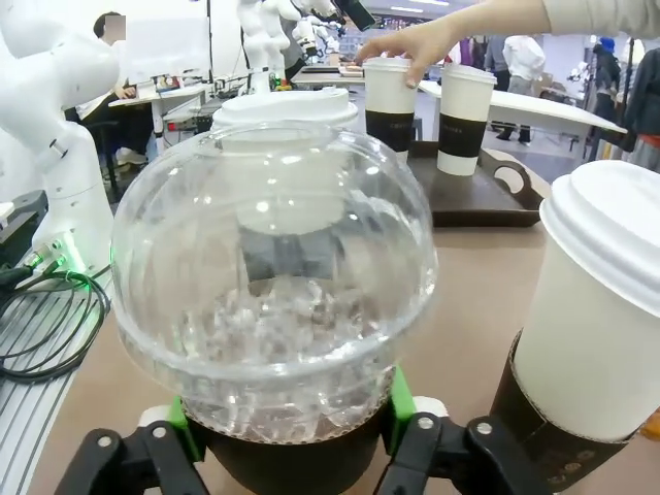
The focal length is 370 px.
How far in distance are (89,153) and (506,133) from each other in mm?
4877

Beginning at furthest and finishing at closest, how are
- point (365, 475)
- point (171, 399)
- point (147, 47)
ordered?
point (147, 47) > point (171, 399) > point (365, 475)

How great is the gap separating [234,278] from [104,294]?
54.2 cm

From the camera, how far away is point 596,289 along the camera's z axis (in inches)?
3.30

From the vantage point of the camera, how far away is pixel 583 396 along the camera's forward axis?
0.326 ft

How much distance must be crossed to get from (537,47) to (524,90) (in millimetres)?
614

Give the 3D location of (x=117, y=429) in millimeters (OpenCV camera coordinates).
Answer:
(-138, 110, 196)

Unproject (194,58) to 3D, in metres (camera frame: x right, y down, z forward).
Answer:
(-0.835, -1.226, 1.958)

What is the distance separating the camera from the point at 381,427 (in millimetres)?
117

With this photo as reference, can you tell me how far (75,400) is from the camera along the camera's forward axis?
20.9 cm

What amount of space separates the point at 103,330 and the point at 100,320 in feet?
0.827

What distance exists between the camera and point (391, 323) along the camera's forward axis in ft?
0.285

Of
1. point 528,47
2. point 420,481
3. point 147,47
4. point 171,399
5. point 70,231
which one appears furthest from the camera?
point 528,47

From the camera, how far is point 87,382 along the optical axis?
225 millimetres

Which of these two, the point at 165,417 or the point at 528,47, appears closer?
the point at 165,417

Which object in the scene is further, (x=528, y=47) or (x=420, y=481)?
(x=528, y=47)

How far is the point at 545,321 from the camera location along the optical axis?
114mm

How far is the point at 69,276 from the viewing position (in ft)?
1.715

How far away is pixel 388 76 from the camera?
482 millimetres

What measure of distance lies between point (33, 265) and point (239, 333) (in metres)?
0.637

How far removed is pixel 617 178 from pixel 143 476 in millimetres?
181

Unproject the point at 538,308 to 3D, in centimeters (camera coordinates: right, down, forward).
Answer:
(7.4, 1.8, 11.9)
